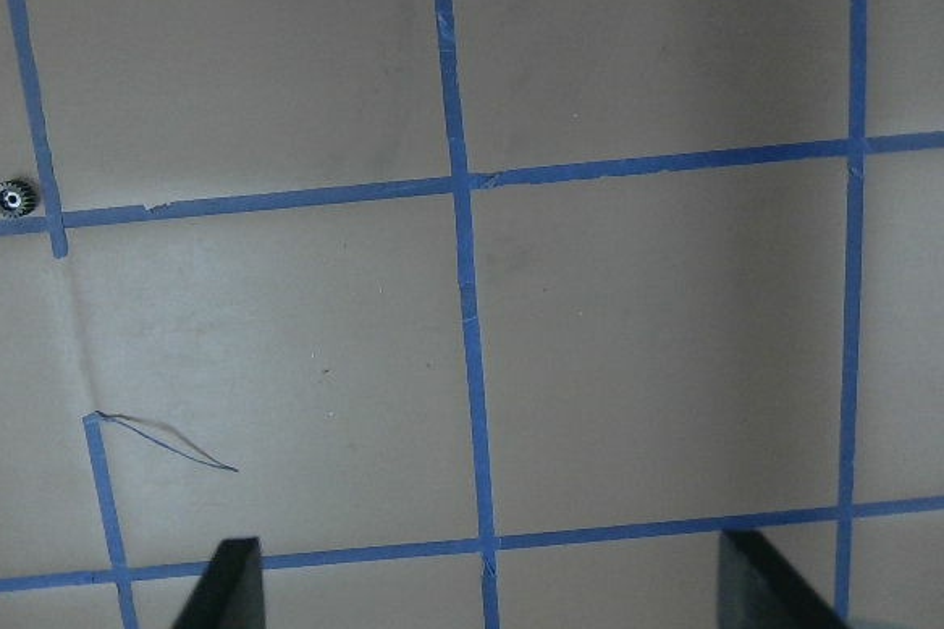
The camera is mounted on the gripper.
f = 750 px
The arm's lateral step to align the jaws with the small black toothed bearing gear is 26.1 centimetres left.
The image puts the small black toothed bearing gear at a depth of 44.8 centimetres.
